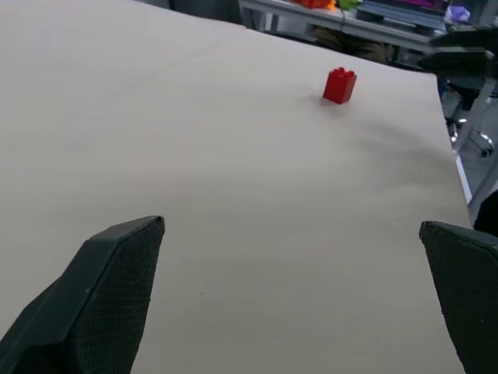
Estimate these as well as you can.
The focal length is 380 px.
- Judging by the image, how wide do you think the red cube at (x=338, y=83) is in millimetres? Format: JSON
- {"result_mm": 39}
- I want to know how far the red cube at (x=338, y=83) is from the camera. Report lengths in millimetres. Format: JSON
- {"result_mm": 533}
